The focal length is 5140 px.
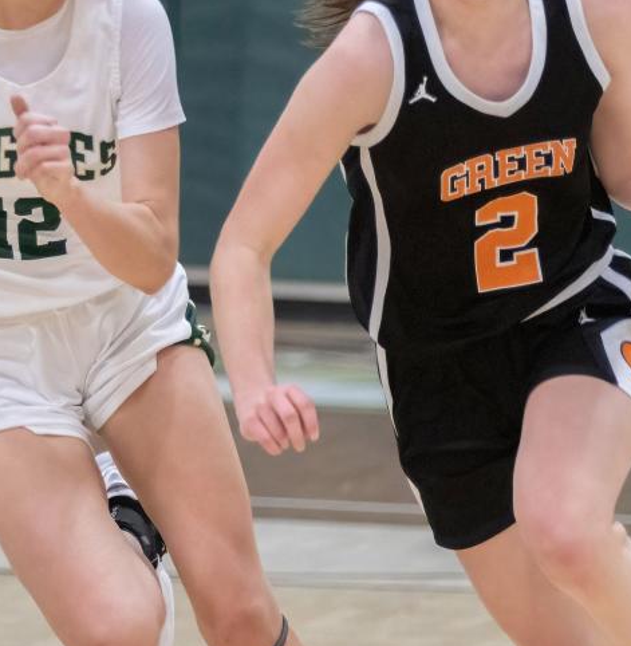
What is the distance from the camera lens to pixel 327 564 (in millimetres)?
14167

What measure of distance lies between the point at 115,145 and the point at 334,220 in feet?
64.2

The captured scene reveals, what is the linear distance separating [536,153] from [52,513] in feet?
2.98

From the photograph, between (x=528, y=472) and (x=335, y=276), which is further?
(x=335, y=276)

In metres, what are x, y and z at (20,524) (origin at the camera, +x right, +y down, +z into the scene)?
(-0.44, 0.30, 7.70)

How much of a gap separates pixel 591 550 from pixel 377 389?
584 inches

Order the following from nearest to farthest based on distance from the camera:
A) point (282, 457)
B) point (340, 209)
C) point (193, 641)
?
point (193, 641) < point (282, 457) < point (340, 209)

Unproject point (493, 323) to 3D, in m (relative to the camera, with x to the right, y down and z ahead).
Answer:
(0.27, 0.00, 7.70)

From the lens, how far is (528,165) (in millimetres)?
7584

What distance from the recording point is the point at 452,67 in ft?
24.7

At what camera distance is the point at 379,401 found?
21.3 m

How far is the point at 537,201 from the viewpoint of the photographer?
7.63 metres

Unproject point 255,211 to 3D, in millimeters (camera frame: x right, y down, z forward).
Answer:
(-86, -159, 7310)

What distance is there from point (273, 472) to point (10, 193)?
31.8 feet

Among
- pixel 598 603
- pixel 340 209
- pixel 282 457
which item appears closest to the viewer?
pixel 598 603

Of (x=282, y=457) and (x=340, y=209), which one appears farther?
(x=340, y=209)

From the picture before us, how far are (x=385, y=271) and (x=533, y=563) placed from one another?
0.50m

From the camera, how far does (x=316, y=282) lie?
2790 centimetres

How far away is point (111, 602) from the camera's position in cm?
758

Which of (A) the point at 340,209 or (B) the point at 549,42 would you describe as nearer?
(B) the point at 549,42

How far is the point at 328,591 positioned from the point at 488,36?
5931 mm

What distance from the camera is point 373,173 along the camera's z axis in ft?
25.0

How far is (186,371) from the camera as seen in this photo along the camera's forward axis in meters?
8.08
